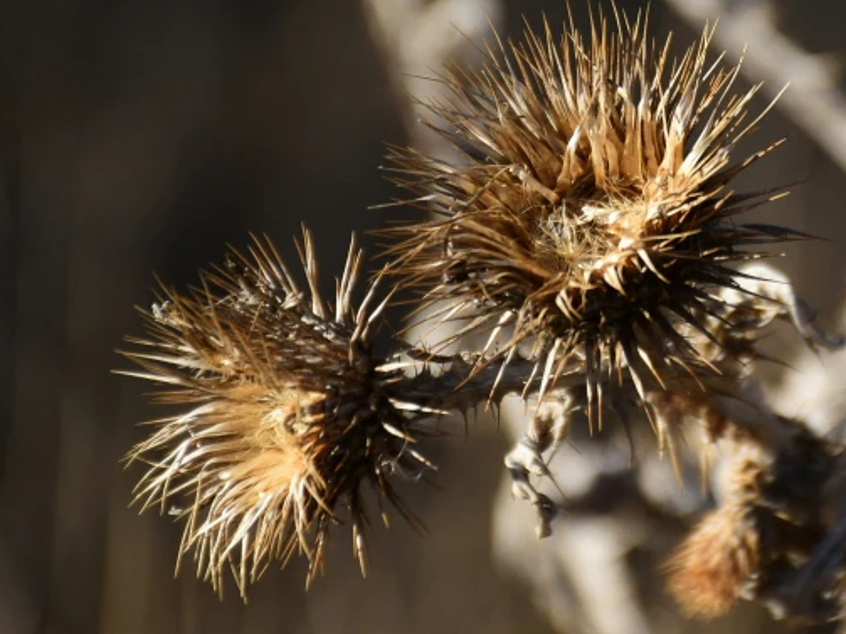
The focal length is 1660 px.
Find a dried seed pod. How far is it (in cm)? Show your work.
Pixel: (587, 202)
Endpoints: (523, 37), (665, 387)
Size in pixels = sqrt((665 - 523)^2 + (387 - 37)^2) = 378 px
True size: about 3.8 cm
Distance = focal length * true size / size in pixels = 1660 * 3.8 / 378 = 16.7 cm
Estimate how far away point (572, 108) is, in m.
0.171
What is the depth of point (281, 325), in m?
0.172
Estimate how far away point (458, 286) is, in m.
0.168
